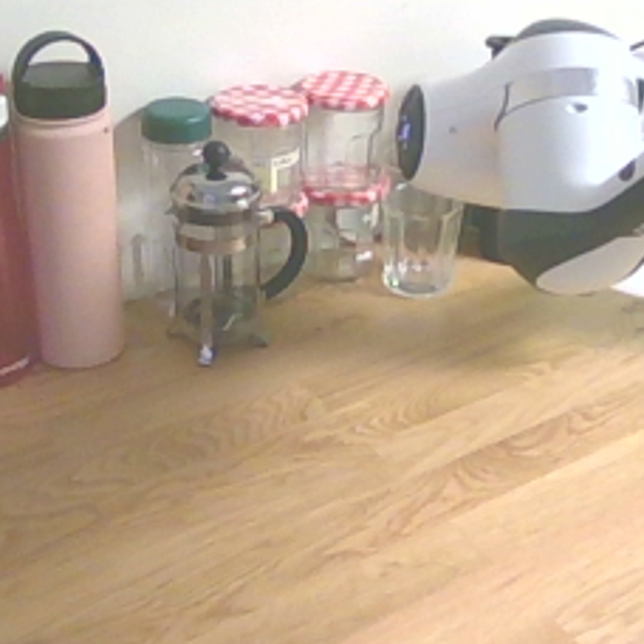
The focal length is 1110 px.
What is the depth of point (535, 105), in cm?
71.2
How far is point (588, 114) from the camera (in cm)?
69.8
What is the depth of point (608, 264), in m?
0.68
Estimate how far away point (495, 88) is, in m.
0.74
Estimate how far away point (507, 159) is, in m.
0.73
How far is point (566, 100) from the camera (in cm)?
70.2
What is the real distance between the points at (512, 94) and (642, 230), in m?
0.14
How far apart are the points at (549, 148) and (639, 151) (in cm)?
5.9
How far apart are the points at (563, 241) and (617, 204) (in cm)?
4.6
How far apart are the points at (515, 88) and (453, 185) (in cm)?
9.1
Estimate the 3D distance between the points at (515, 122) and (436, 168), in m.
0.07
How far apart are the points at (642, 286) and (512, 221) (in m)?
0.23
